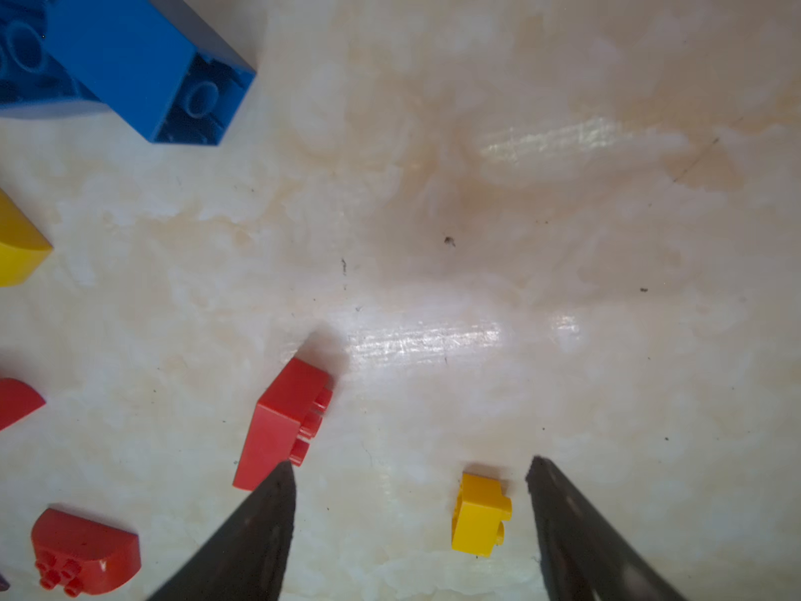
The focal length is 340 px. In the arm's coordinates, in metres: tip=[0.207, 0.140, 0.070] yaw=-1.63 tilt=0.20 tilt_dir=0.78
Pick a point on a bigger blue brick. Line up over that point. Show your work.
Bigger blue brick: at (142, 51)
Spot straight below the gripper: (428, 360)
Gap right in the image ≈ -0.081 m
Gap up in the image ≈ 0.106 m
Image right, in the arm's axes = (cos(yaw), sin(yaw)) = (cos(-1.63), sin(-1.63)) = (-0.059, -0.998)
Image up, in the arm's axes = (-sin(yaw), cos(yaw)) = (0.998, -0.059)
Move = gap right · image right + gap up · image up = -0.081 · (-0.059, -0.998) + 0.106 · (0.998, -0.059) = (0.111, 0.075) m
Goal = tip + move = (0.207, 0.140) + (0.111, 0.075) = (0.318, 0.215) m
Length of the move = √(0.111² + 0.075²) = 0.134 m
Lined up before moving (within 0.02 m)? 0.134 ≥ 0.02, so no
